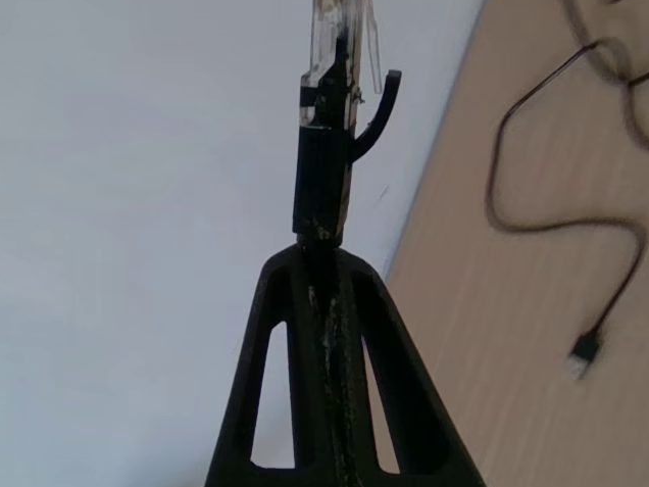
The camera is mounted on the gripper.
If I'm looking through this camera, how far away is the spot at [486, 60]?
a: 601 mm
b: 294 mm
a
If I'm looking through this camera, how far away is the spot at [114, 386]?
a: 446 mm
b: 264 mm
c: 755 mm
d: 1276 mm
a
If I'm looking through this camera, how far away is the spot at [84, 468]?
a: 670 mm
b: 1026 mm
c: 437 mm
d: 1571 mm
c
